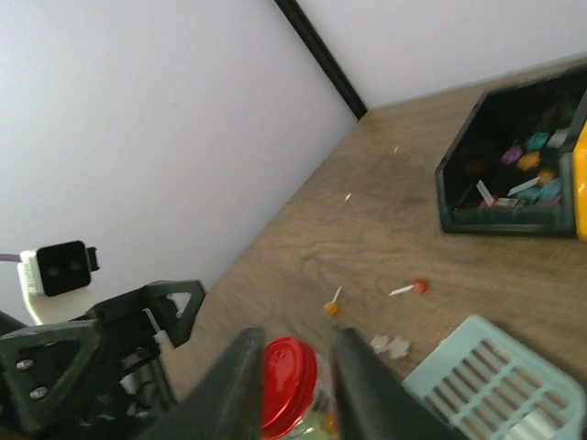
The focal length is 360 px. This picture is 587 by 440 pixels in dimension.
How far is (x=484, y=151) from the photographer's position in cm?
40.8

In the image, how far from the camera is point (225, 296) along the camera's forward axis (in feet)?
2.16

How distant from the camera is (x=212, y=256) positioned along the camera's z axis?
777mm

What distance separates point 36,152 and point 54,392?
52.4 centimetres

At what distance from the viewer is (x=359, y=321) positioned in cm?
40.3

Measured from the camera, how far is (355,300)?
43.2cm

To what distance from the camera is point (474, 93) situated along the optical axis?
597 mm

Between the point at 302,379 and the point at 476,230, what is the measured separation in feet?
0.77

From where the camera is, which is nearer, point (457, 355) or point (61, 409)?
point (61, 409)

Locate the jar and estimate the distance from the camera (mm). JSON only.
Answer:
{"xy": [289, 385], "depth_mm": 224}

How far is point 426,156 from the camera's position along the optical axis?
0.56m

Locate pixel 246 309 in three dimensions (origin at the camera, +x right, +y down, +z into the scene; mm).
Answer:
(-73, 145, 578)

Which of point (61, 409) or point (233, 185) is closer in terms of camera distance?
point (61, 409)

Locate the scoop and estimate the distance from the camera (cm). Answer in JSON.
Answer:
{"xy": [494, 385], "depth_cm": 26.8}

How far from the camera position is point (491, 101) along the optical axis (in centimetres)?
41.5

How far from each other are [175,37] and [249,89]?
0.18 metres

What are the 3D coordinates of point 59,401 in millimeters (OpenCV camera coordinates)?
(-151, 118, 230)

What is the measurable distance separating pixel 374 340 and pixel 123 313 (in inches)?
9.65
